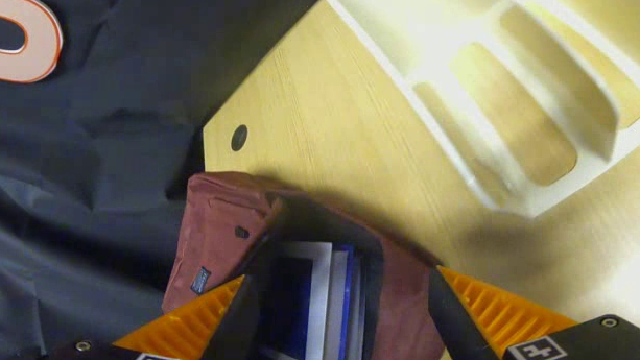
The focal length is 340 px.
Q1. Has the bag at (214,226) got more than 0.57 meters of space between it and the camera? Reply YES or NO.
A1. NO

Q2. Where along the depth axis is the point at (534,284), counting from the camera?
A2. about 0.232 meters

Q3. Please compute the straight-line distance between the bag at (214,226) and the cream bookshelf at (544,18).
A3. about 0.474 meters

Q4. Please tell me the depth of the point at (411,126) as seen from the camera.
A4. about 0.357 meters

Q5. Find the depth of the cream bookshelf at (544,18).
A5. about 0.239 meters

Q6. What is the depth value of the point at (490,36)?
A6. about 0.286 meters

Q7. Tell me whether the point at (49,85) is closer to the camera than the point at (377,295). Reply YES or NO.
A7. NO

Q8. Estimate the distance that separates the point at (377,295) and the point at (396,141).
A8. about 0.190 meters

